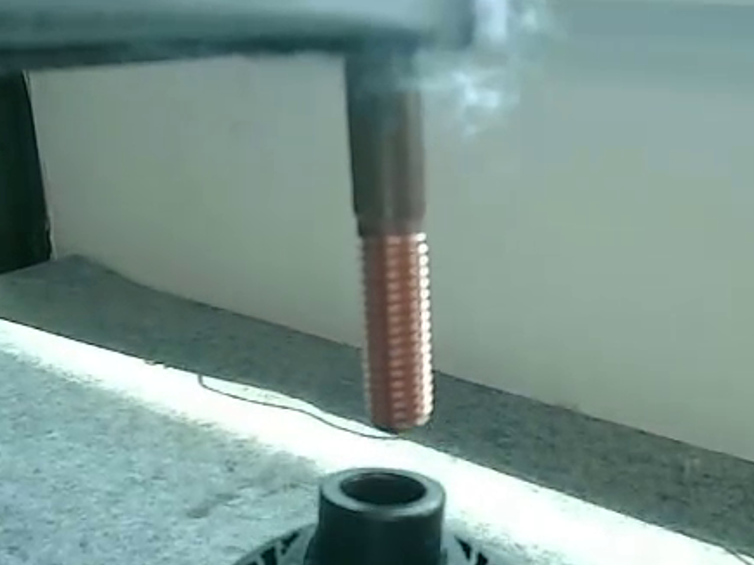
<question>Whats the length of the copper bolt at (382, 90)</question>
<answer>53 mm</answer>
